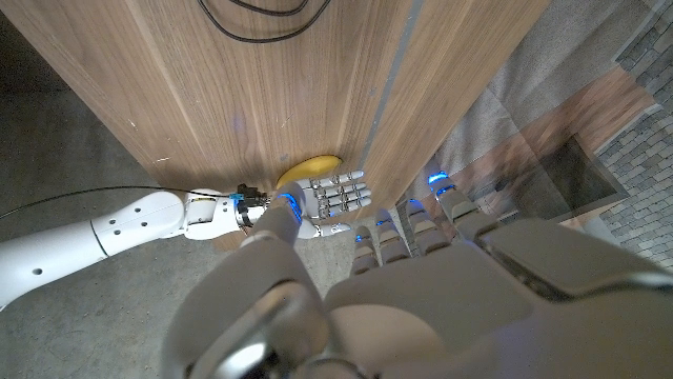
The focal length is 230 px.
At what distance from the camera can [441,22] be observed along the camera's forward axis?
373mm

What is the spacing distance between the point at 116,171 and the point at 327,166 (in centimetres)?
96.1

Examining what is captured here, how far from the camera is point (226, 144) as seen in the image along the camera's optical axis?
44.8 cm

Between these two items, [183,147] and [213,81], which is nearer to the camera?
[213,81]

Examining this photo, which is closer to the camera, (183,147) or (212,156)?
(183,147)

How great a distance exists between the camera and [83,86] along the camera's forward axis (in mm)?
297

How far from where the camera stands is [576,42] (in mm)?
402

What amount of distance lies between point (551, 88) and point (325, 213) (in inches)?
19.68

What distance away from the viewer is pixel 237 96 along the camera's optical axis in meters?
0.37

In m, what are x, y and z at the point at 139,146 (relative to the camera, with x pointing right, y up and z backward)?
(-0.335, 0.084, -0.394)

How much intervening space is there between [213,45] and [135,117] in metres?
0.17

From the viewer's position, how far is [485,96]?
1.871ft

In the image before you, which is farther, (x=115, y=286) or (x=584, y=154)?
(x=115, y=286)

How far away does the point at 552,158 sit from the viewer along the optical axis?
1.527 ft

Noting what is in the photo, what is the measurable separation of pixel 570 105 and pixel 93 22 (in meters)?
0.71

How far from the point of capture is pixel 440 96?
521 millimetres

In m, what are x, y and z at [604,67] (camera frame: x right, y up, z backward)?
(0.431, 0.198, -0.377)

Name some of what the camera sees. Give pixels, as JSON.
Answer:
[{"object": "cable", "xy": [263, 40]}]
